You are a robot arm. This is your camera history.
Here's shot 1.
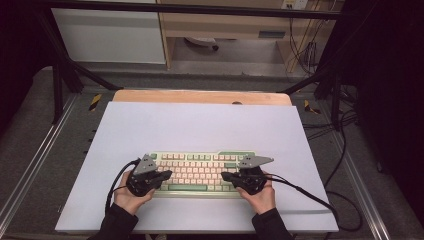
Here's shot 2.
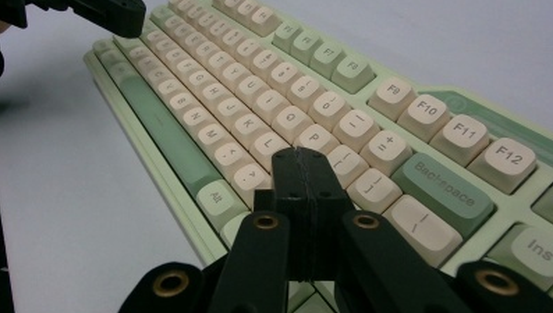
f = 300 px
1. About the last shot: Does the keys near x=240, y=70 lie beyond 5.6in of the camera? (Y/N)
Y.
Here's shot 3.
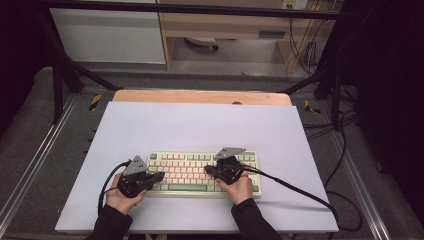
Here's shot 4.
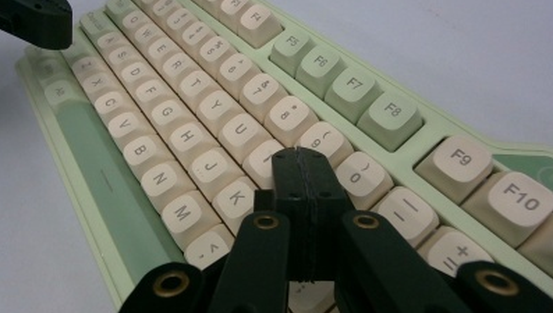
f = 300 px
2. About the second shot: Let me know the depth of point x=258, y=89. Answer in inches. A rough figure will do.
Point x=258, y=89 sits 7in from the camera.
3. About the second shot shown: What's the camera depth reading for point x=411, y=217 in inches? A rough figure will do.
The depth of point x=411, y=217 is 5in.
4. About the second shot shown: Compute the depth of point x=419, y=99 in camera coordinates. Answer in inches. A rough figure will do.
Relative to the camera, point x=419, y=99 sits at a depth of 6in.
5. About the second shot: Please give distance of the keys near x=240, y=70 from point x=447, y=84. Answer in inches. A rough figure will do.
A string stretched from the keys near x=240, y=70 to point x=447, y=84 would measure 5in.
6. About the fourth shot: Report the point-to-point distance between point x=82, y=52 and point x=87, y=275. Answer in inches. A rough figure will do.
The straight-line distance between point x=82, y=52 and point x=87, y=275 is 5in.
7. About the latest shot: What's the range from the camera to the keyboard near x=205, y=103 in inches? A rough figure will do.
In camera coordinates, the keyboard near x=205, y=103 has a depth of 5in.
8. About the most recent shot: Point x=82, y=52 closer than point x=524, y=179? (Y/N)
N.
